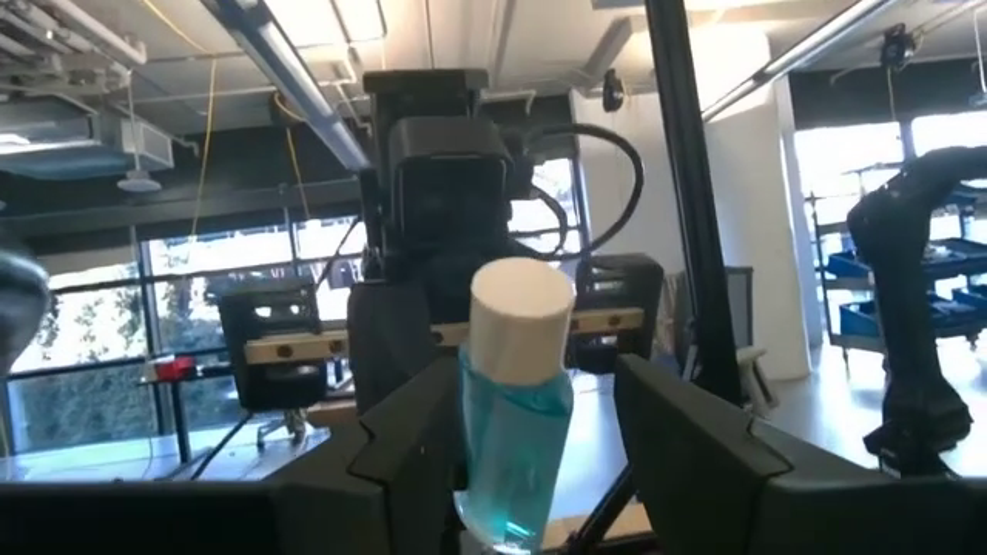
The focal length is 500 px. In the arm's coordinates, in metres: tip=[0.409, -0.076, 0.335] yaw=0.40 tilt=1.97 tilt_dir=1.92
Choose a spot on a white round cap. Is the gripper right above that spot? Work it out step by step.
White round cap: pixel (522, 290)
Spot straight below the gripper: (542, 369)
Gap right in the picture: about -0.002 m
Gap up in the picture: about 0.000 m
Picture right, in the arm's axes = (cos(yaw), sin(yaw)) = (cos(0.40), sin(0.40)) = (0.921, 0.389)
Picture up, in the arm's axes = (-sin(yaw), cos(yaw)) = (-0.389, 0.921)
Move = gap right * picture right + gap up * picture up = -0.002 * (0.921, 0.389) + 0.000 * (-0.389, 0.921) = (-0.002, -0.001) m
Target = tip + move = (0.409, -0.076) + (-0.002, -0.001) = (0.407, -0.077) m
Distance to move = sqrt((-0.002)^2 + (-0.001)^2) = 0.002 m
Lined up (within 0.02 m)? 0.002 < 0.02, so yes
